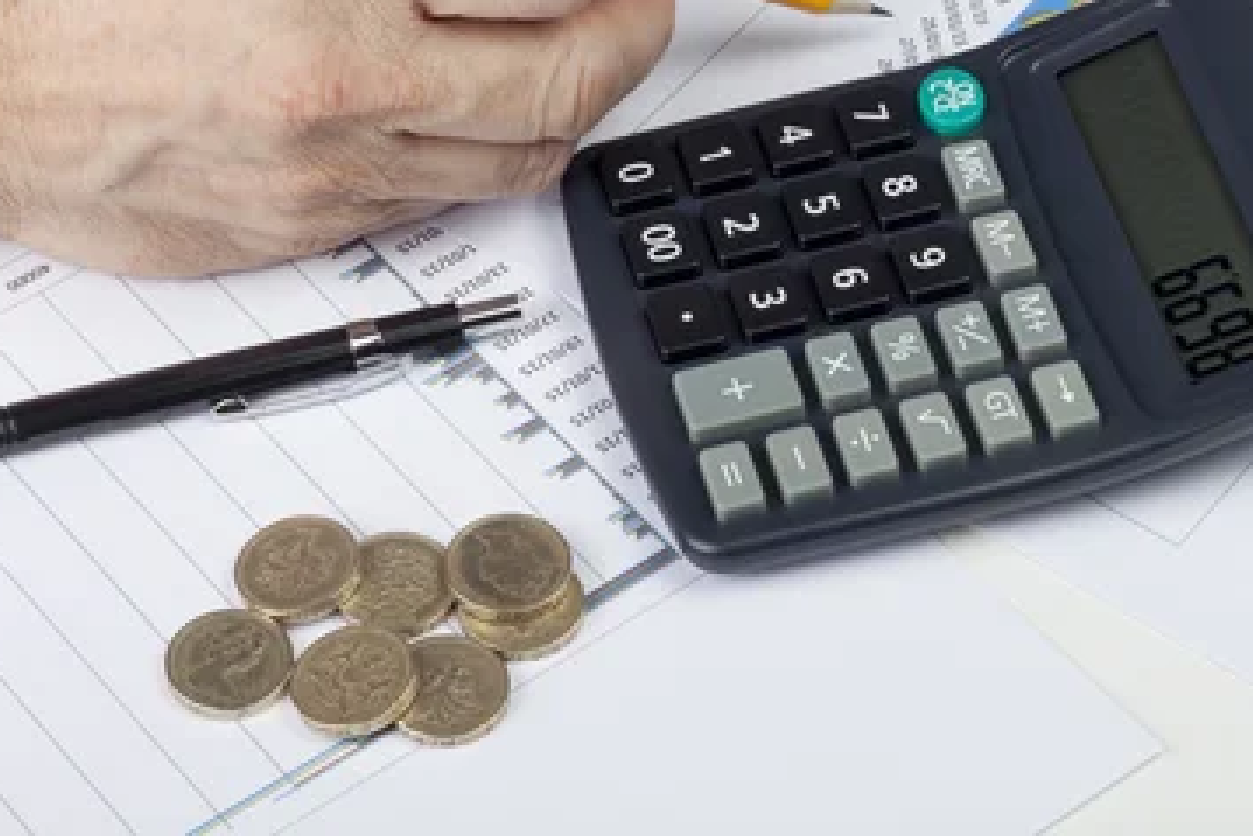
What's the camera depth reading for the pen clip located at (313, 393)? 63.8 cm
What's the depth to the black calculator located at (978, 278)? 63.1 cm
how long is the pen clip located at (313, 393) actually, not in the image 3.4 cm
